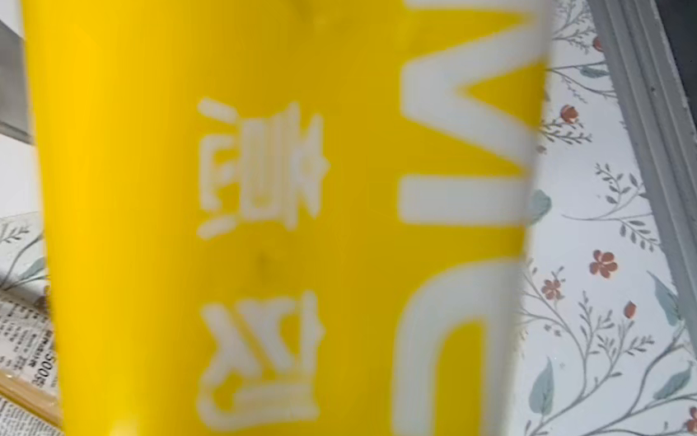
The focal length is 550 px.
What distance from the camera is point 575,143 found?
15.58 inches

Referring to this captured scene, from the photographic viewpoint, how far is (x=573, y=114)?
0.40 m

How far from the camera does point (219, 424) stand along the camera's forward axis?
0.05 meters

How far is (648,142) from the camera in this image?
1.357 feet

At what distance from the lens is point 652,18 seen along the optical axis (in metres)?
0.44

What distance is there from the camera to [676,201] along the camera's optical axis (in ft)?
1.36

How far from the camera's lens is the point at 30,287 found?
1.220ft

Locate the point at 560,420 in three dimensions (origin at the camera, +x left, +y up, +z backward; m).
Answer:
(-0.124, -0.112, -0.381)

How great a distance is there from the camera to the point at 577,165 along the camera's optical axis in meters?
0.40

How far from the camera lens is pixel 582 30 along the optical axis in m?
0.40

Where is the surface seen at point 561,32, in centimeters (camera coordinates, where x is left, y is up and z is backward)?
(-14.5, 12.3, -40.1)
